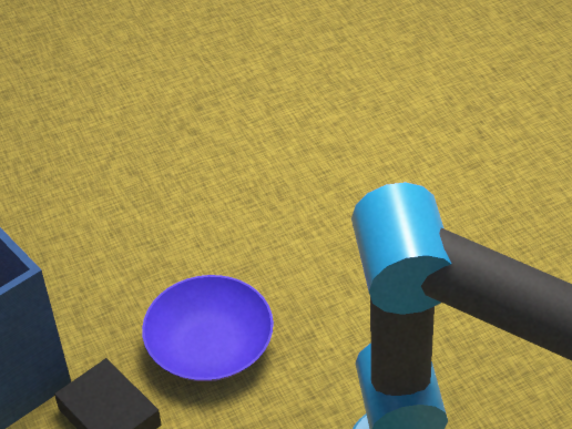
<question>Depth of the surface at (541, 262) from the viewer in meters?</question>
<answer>That's 1.62 m.</answer>
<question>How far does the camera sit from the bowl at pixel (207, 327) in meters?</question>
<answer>It's about 1.55 m away.</answer>
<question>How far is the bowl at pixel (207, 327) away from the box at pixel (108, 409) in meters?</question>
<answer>They're about 0.18 m apart.</answer>
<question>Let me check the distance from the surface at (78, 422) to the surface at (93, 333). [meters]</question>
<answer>Roughly 0.15 m in a straight line.</answer>
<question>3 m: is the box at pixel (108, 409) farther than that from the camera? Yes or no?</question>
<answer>No.</answer>
